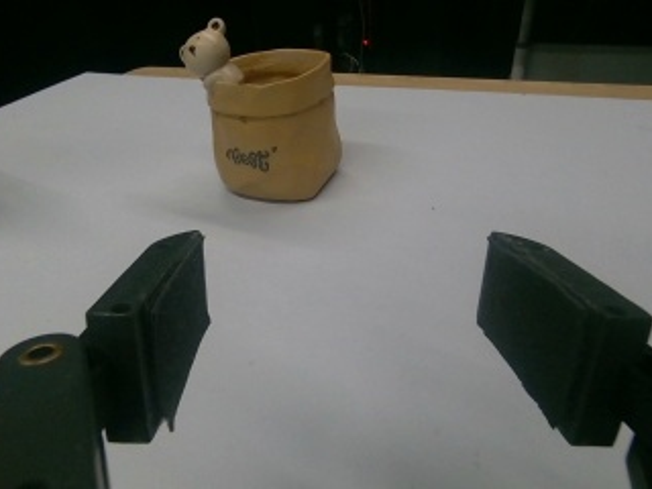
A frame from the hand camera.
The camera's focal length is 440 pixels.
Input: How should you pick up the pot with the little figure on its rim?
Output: Grip it gently around the body and avoid pressing on the figure.
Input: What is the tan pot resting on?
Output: The white tabletop
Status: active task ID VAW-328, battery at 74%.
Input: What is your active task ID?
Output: VAW-328
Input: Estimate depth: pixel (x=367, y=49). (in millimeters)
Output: 1937 mm.
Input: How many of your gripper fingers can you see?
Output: Two
